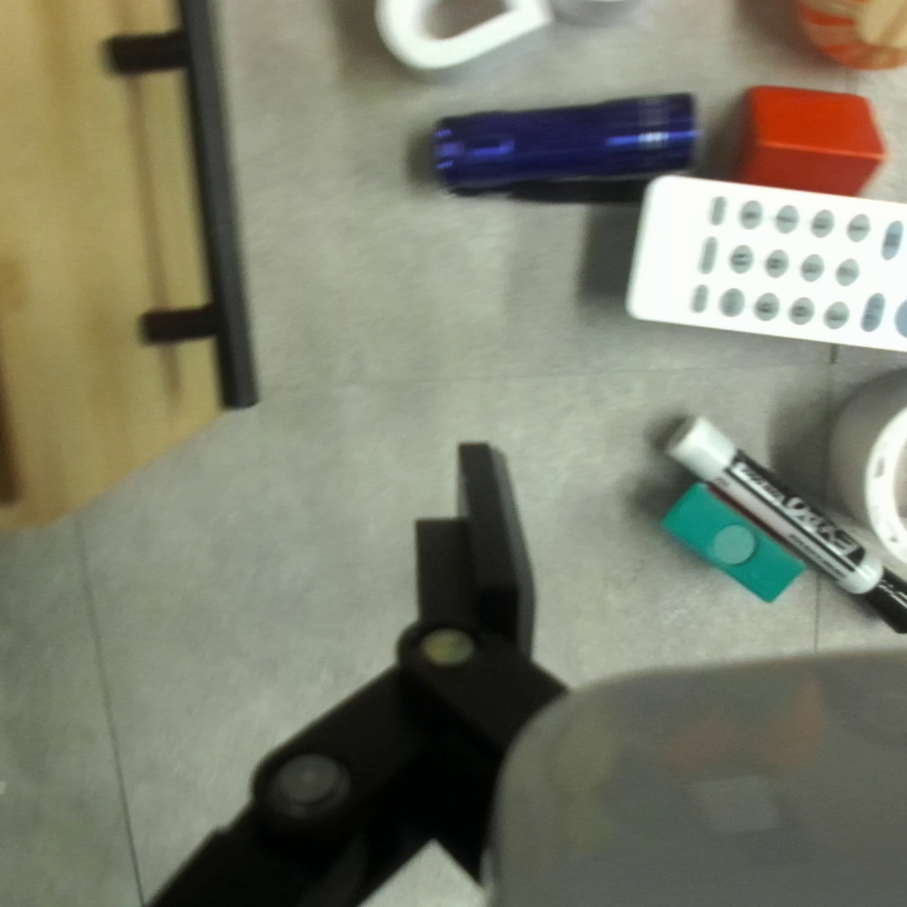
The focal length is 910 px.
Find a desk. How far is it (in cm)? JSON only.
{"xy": [300, 620], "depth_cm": 39.1}
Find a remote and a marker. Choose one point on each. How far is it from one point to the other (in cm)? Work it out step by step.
Remote: pixel (862, 301), depth ~ 30.9 cm
Marker: pixel (805, 514), depth ~ 34.3 cm
Gap across the image ~ 7.5 cm
Depth gap = 34.3 - 30.9 = 3.4 cm
Distance = sqrt(gap across the image**2 + depth gap**2) = sqrt(7.5**2 + 3.4**2) = 8.2 cm
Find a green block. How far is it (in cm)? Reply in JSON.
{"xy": [733, 544], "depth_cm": 34.0}
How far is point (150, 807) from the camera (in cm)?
42.4
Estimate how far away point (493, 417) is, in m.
0.36
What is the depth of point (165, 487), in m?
0.38
